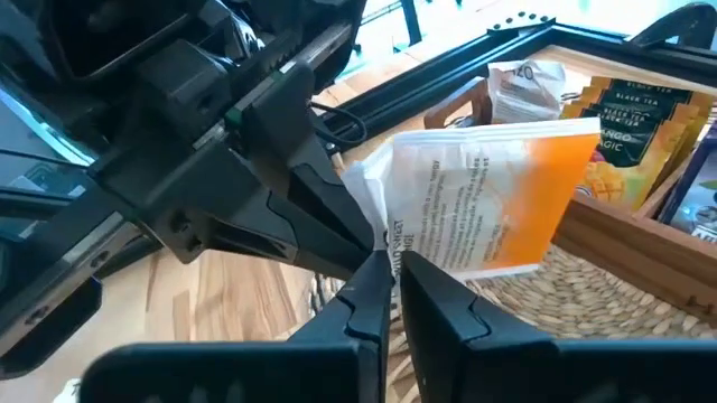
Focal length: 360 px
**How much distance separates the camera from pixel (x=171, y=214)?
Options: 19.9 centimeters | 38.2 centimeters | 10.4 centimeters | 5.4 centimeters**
10.4 centimeters

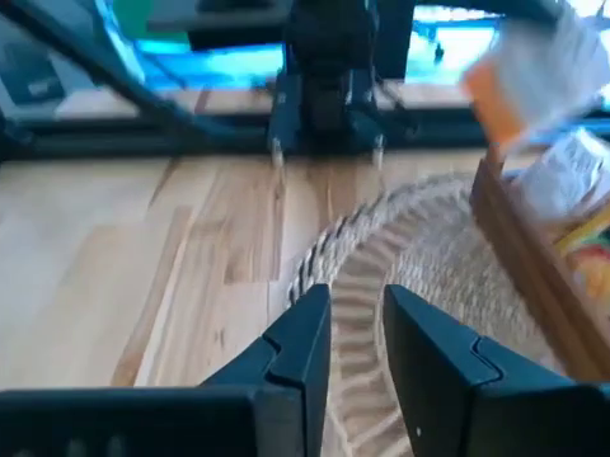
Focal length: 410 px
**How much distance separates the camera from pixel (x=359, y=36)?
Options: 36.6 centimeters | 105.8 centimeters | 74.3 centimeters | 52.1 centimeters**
36.6 centimeters

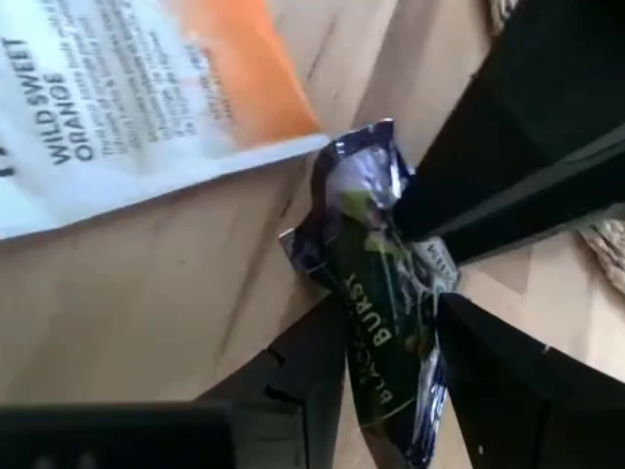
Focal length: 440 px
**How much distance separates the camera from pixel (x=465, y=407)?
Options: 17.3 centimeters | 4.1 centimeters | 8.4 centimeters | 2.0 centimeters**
8.4 centimeters

